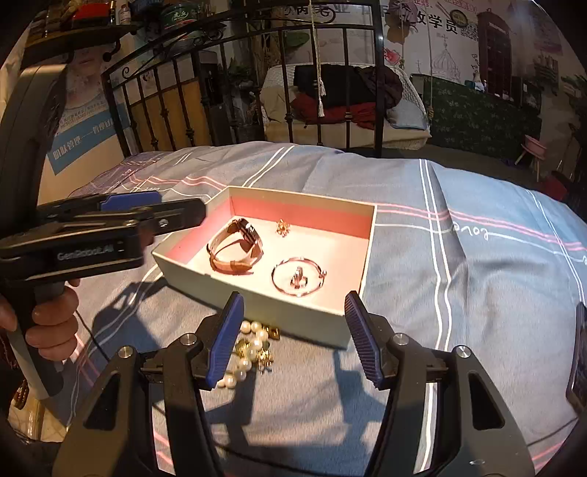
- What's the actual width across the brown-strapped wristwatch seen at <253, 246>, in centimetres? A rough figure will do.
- Approximately 6 cm.
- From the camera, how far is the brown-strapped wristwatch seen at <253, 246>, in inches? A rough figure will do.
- Estimated at 9 in.
